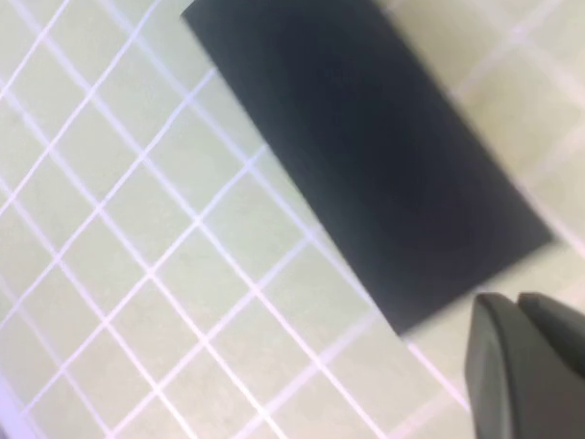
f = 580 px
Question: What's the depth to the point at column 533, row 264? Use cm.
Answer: 24.3 centimeters.

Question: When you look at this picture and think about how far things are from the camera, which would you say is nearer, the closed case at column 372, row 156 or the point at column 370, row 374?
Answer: The closed case at column 372, row 156.

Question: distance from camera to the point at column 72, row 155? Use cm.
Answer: 32.9 centimeters.

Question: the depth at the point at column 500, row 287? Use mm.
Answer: 247 millimeters.

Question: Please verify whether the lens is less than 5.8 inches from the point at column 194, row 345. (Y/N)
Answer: N.

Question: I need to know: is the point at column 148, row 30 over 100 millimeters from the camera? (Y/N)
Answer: Y.

